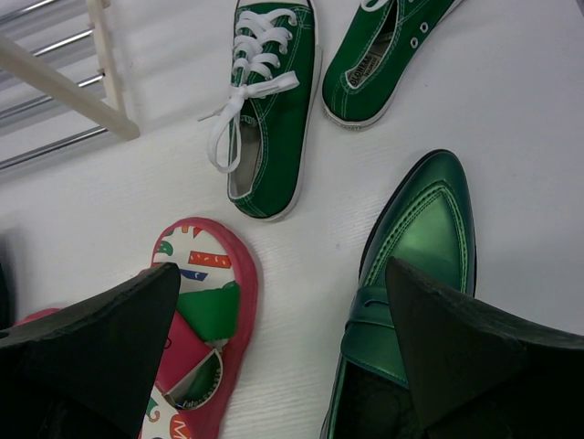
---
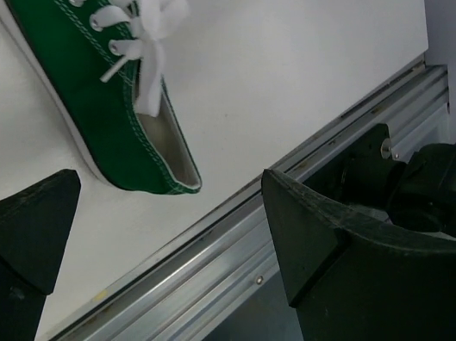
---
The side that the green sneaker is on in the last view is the left.
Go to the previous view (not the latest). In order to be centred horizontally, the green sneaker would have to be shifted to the left.
